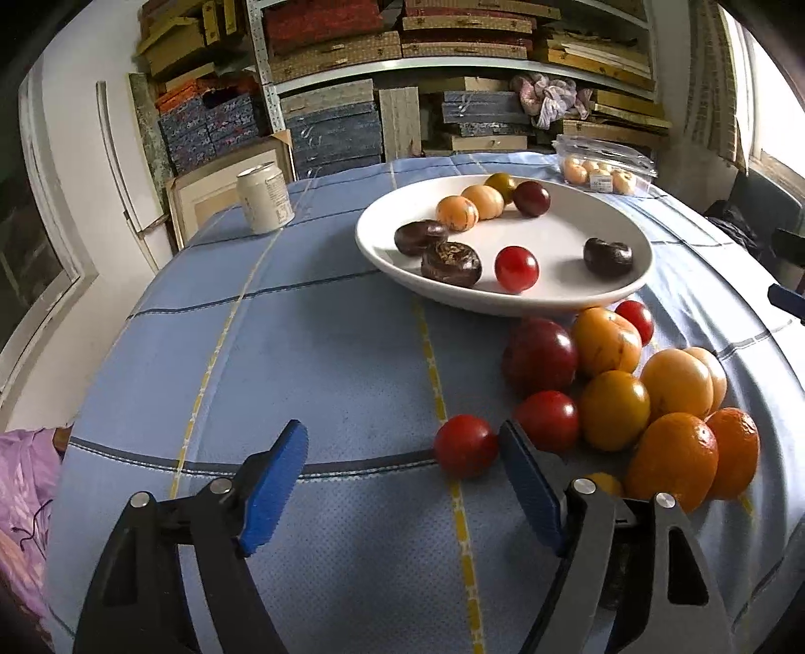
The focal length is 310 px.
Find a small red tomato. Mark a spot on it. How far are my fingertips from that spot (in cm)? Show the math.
Where the fingertips would meet: pixel (403, 423), depth ≈ 13.1 cm
Small red tomato: pixel (465, 445), depth ≈ 11.3 cm
Forward = object depth − fingertip depth = 11.3 − 13.1 = -1.8 cm
Right of the fingertips ≈ 2.4 cm
Down from the fingertips ≈ 0.5 cm
Total distance = √(forward² + right² + down²) = √((-1.8)² + 2.4² + 0.5²) = 3.0 cm
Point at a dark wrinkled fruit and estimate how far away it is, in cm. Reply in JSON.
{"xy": [412, 239], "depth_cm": 21.8}
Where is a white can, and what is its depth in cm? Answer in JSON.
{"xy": [261, 187], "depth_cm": 31.5}
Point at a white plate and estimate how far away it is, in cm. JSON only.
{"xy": [577, 217], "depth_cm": 27.0}
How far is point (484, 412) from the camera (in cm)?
14.9
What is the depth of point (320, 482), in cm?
13.2
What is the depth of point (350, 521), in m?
0.117
